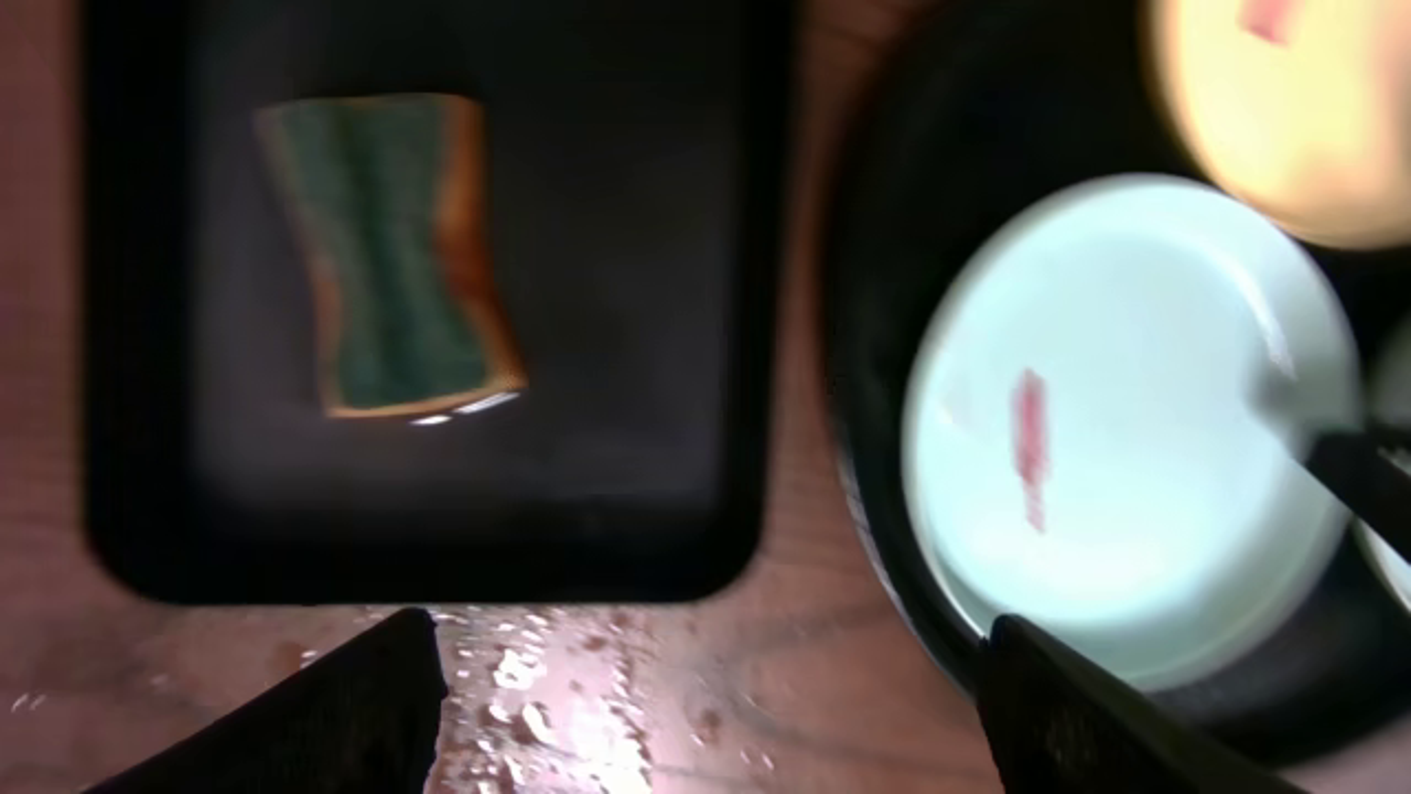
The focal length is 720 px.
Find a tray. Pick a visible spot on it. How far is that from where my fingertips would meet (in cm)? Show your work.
Where the fingertips would meet: pixel (704, 652), depth ≈ 9.5 cm
Tray: pixel (580, 495), depth ≈ 24.8 cm
Forward = object depth - fingertip depth = 24.8 - 9.5 = 15.3 cm
Right of the fingertips ≈ -4.4 cm
Down from the fingertips ≈ 0.0 cm
Total distance = √(forward² + right² + down²) = √(15.3² + (-4.4)² + 0.0²) = 15.9 cm
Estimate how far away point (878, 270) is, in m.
0.26
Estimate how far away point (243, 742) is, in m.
0.06
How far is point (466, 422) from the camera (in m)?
0.24
